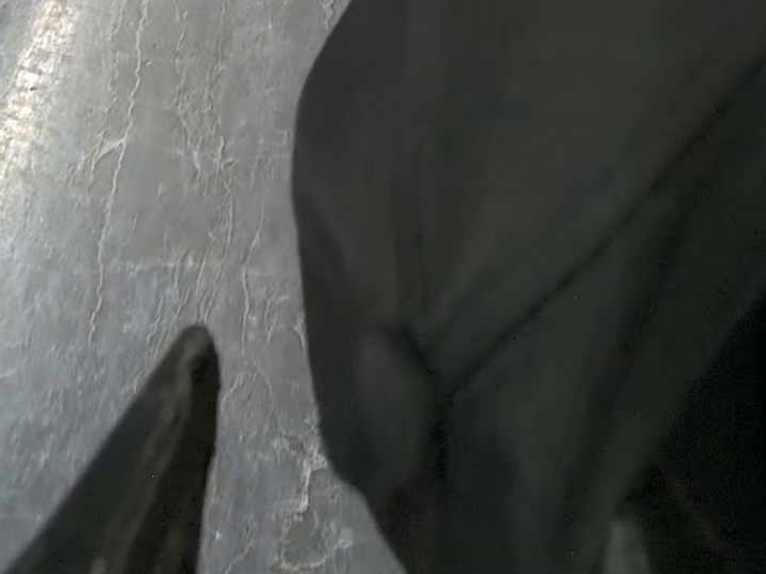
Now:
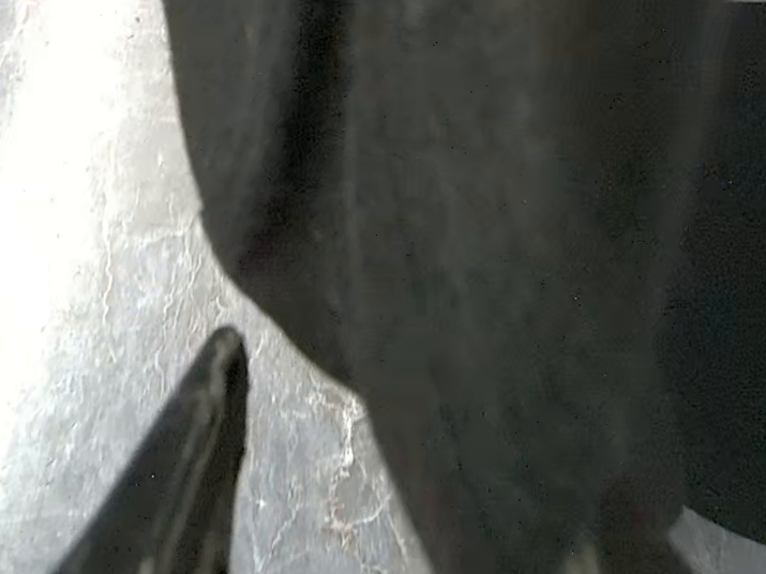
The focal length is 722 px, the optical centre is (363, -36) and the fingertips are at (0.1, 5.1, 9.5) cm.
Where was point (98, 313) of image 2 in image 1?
[84, 331]
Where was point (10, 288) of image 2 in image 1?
[3, 294]
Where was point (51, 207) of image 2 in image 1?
[50, 221]
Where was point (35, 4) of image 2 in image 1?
[56, 16]
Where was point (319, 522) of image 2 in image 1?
[269, 560]
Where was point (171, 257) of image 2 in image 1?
[160, 287]
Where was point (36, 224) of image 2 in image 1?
[35, 235]
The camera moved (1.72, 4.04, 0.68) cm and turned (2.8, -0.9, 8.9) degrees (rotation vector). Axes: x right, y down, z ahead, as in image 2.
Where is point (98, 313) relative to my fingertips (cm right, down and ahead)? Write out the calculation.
Match in image 1: (84, 331)
Lens distortion: small
Corrected for the turn = (84, 331) rotated by (-2.8, 0.9, -8.9) degrees = (153, 414)
Shift in y = 414 - 313 = 101 px
Pixels from centre = 414 - (-36) = 450 px
Depth = (focal length * move down - pixels from centre * move ahead) / shift = (722 * 4.04 - 450 * 0.68) / 101 = (2916.88 - 306) / 101 = 2610.88 / 101 = 25.9 cm
Right of the camera: about -9.5 cm
Down from the camera: about 11.7 cm
Offset = (right, down, depth) - fingertips = (-9.5, 11.7, 25.9) - (0.1, 5.1, 9.5) = (-9.6, 6.6, 16.4) cm
Between the fingers? no
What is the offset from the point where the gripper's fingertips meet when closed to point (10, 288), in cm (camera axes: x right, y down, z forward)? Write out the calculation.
Match in image 1: (3, 294)
Lens distortion: small
Corrected for the turn = (3, 294) rotated by (-2.8, 0.9, -8.9) degrees = (67, 387)
Shift in y = 387 - 288 = 99 px
Pixels from centre = 387 - (-36) = 423 px
Depth = (focal length * move down - pixels from centre * move ahead) / shift = (722 * 4.04 - 423 * 0.68) / 99 = (2916.88 - 287.64) / 99 = 2629.24 / 99 = 26.6 cm
Right of the camera: about -13.1 cm
Down from the camera: about 11.2 cm
Offset = (right, down, depth) - fingertips = (-13.1, 11.2, 26.6) - (0.1, 5.1, 9.5) = (-13.2, 6.1, 17.1) cm
Between the fingers? no
